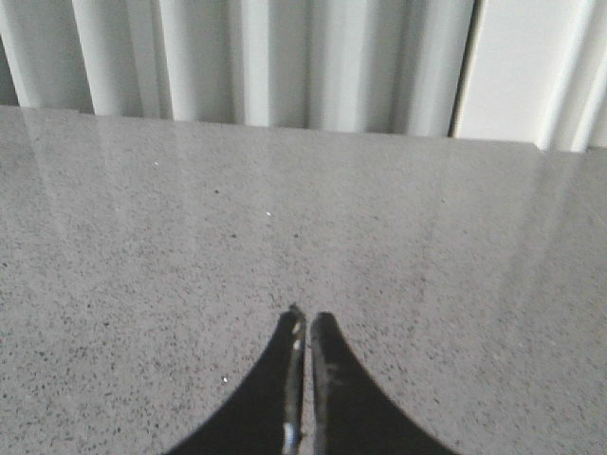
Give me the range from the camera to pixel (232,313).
It's 35.7 cm away.

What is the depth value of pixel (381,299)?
Approximately 37.7 cm.

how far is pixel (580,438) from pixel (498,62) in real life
They're about 49.5 cm apart.

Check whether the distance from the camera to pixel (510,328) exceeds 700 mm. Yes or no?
no

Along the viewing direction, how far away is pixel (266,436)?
Looks like 6.5 cm.

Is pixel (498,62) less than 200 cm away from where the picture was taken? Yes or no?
yes

